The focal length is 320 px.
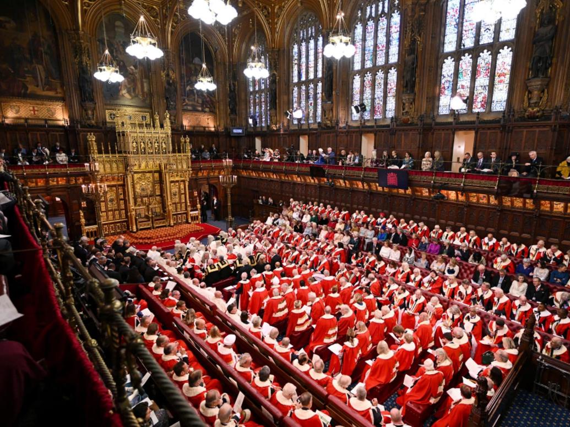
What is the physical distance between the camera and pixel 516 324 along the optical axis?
7139 mm

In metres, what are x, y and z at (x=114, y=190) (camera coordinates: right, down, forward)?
(-10.48, -1.45, 20.58)

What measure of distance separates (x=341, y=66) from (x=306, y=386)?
66.7 ft

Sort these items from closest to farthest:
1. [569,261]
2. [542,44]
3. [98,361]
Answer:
[98,361] → [569,261] → [542,44]

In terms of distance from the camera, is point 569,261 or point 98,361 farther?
point 569,261

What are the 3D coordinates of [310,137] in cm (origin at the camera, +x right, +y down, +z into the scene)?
(195, -561, 2350)

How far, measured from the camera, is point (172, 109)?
25788mm

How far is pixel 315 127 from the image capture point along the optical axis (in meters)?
23.4

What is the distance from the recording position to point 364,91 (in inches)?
805

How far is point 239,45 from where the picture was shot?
27.5 m

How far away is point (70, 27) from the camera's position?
21.4 metres

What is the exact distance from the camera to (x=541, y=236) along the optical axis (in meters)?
12.0

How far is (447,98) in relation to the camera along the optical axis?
16.5 meters

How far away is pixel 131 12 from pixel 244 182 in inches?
557

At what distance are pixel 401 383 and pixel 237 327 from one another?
12.6 ft

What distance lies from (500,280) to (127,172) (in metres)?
20.4

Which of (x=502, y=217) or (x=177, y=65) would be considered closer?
(x=502, y=217)

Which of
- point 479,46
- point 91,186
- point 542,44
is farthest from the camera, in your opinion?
point 91,186

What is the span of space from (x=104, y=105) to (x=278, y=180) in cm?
1329

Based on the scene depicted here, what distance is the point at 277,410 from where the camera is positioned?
462 centimetres

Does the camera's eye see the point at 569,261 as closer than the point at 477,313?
No

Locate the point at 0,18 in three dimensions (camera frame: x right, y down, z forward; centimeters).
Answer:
(-1649, -1133, 1984)

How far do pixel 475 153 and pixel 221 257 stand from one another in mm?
12877
